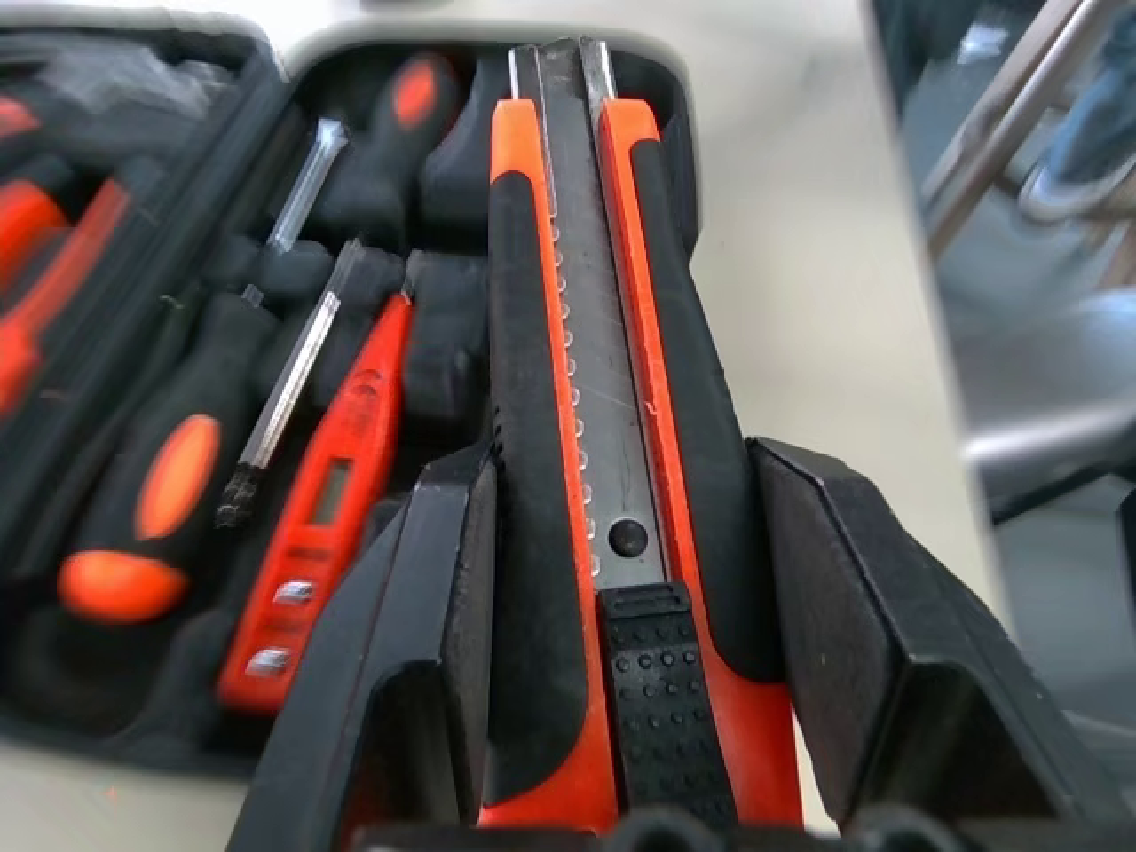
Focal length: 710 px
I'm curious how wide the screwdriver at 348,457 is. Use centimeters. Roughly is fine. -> 2 centimeters
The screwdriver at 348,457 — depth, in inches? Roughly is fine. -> 6 inches
